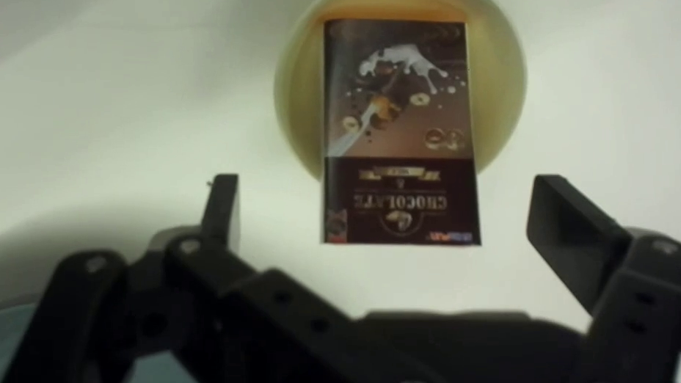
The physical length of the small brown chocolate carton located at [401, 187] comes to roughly 69 mm.
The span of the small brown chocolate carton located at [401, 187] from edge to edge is 44 mm.
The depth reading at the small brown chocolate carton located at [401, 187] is 160 mm.
